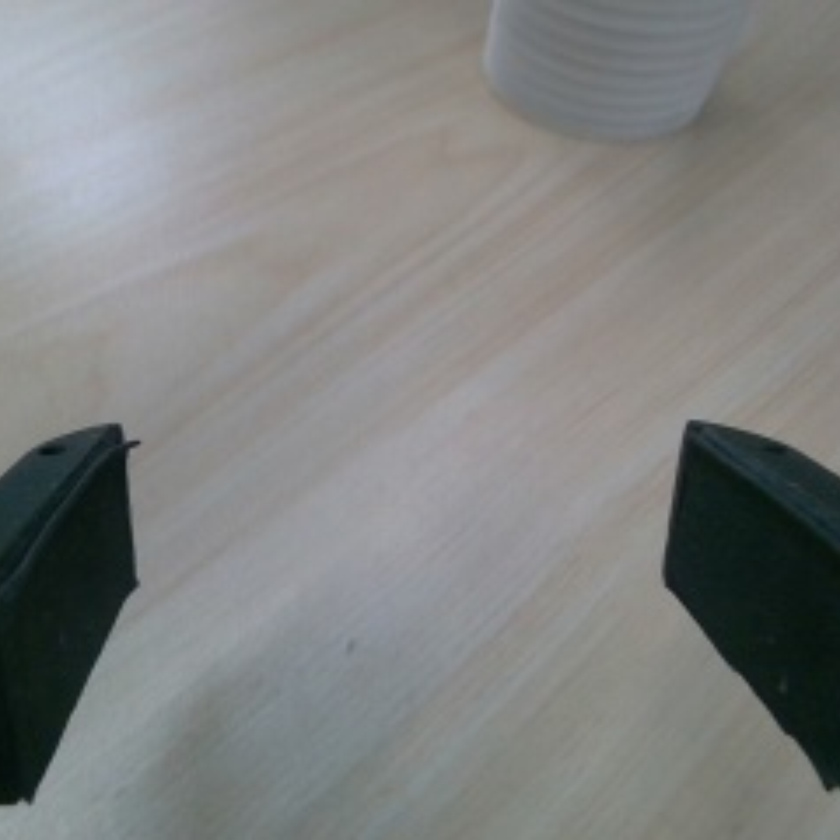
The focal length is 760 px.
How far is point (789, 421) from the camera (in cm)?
17.2
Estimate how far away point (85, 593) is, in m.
0.086
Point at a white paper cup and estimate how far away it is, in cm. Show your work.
Location: (607, 64)
Edges: (488, 70), (719, 70)
Size in the image = 719 - 488 = 231 px
True size ≈ 6.7 cm
Depth = focal length · true size / size in the image = 760 · 6.7 / 231 = 22.0 cm
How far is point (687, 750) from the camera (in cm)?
13.0
